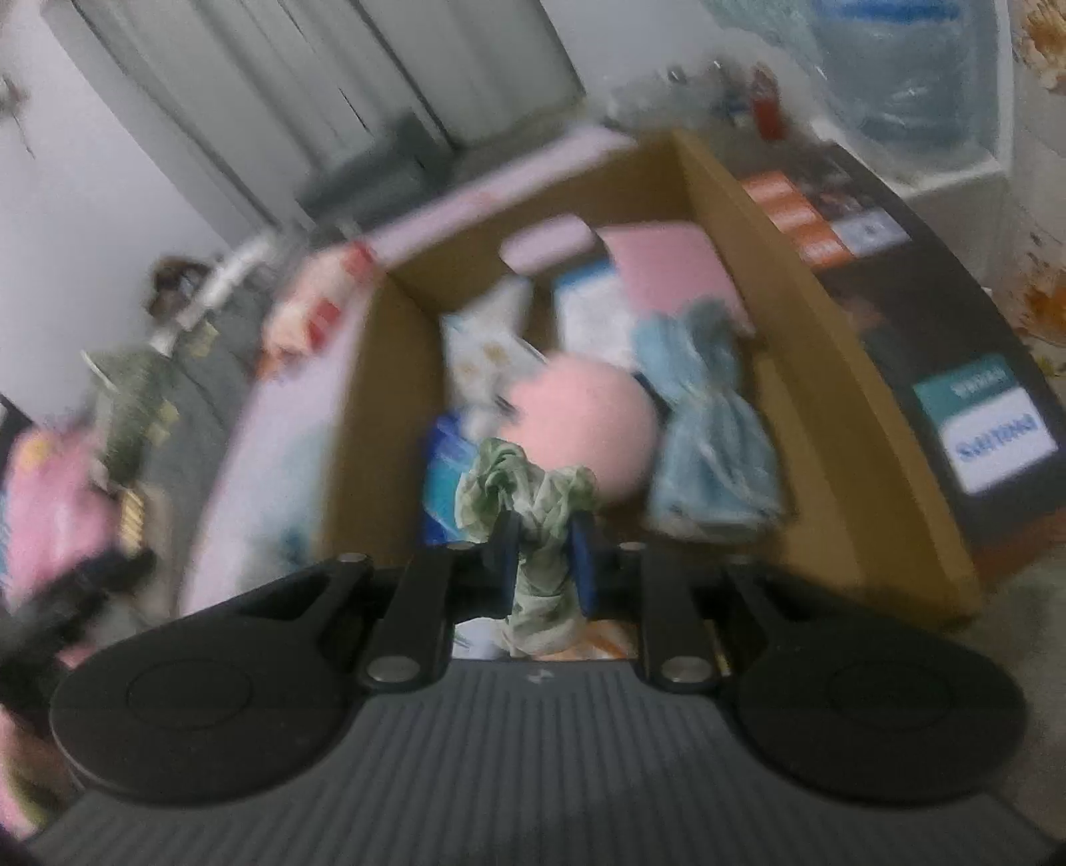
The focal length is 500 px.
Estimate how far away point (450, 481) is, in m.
0.322
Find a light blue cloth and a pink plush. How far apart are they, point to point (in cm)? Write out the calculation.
Light blue cloth: pixel (716, 488), depth ≈ 24.9 cm
Pink plush: pixel (583, 413), depth ≈ 26.9 cm
Gap across the image ≈ 8.0 cm
Depth gap = 26.9 - 24.9 = 2.0 cm
Total distance = √(gap across the image² + depth gap²) = √(8.0² + 2.0²) = 8.2 cm
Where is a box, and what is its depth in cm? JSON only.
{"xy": [871, 530], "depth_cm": 18.4}
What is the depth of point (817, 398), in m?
0.228
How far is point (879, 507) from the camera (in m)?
0.168
